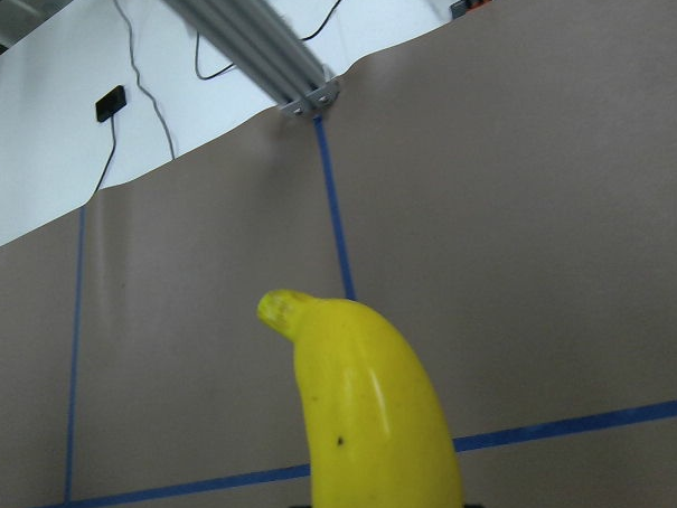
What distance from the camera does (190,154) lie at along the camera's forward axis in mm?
659

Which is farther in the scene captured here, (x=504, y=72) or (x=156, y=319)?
(x=156, y=319)

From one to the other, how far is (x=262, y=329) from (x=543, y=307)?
0.270 meters

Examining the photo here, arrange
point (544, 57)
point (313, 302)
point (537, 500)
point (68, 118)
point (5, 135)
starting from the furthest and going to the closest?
1. point (5, 135)
2. point (68, 118)
3. point (544, 57)
4. point (537, 500)
5. point (313, 302)

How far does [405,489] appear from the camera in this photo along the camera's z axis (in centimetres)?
12.8

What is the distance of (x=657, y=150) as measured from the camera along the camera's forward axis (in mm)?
395

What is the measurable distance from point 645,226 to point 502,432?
7.39 inches

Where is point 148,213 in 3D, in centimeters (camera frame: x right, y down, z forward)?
(-24.5, -5.3, 66.7)

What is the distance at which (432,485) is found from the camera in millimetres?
130

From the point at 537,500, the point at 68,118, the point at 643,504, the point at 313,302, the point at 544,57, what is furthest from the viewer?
the point at 68,118

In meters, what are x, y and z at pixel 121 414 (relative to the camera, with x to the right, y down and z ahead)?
(-0.247, 0.183, 0.589)

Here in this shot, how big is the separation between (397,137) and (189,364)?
0.326 metres

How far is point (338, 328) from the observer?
6.17 inches

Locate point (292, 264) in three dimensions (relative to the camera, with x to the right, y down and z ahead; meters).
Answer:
(-0.047, 0.011, 0.532)

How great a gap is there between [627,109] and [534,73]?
8.7 cm

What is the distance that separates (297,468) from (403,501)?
366 millimetres

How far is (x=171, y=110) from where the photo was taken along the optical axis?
0.889 metres

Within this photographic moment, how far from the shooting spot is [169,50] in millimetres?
946

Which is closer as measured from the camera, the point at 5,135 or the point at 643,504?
the point at 643,504

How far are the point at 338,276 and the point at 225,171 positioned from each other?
0.711 ft

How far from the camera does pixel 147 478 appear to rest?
54.4 cm

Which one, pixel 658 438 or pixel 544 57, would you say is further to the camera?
pixel 544 57

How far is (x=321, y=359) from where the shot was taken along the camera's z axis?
0.501ft
